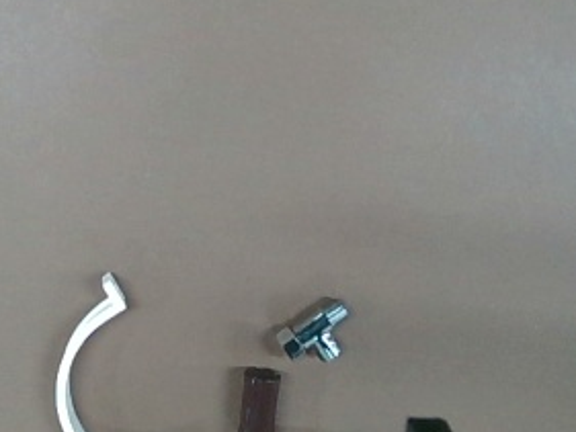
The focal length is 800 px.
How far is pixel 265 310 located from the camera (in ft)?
2.112

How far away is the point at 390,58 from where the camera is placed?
2.068ft

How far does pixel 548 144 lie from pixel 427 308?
16.5 centimetres

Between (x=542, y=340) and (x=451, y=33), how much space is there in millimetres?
264

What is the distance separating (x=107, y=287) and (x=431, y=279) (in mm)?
260

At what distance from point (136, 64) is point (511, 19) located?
0.300m

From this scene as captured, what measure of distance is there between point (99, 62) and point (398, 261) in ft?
0.936

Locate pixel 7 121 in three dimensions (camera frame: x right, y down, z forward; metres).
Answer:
(-0.216, -0.072, 0.592)

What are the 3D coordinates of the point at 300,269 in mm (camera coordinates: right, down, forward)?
(9, 42, 643)

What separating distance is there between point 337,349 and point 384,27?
0.841 ft

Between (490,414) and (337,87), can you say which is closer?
(337,87)

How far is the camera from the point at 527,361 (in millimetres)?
684

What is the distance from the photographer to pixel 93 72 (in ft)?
1.958

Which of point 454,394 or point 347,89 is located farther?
point 454,394

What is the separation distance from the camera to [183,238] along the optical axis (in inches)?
24.61

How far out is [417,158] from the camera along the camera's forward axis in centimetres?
64.5

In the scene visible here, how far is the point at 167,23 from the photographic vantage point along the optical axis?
600 mm

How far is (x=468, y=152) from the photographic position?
2.135 feet

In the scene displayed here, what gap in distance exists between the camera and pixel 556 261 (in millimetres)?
675

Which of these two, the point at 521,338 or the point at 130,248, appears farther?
the point at 521,338

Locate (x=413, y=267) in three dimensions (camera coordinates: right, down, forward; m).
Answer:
(0.100, 0.040, 0.657)
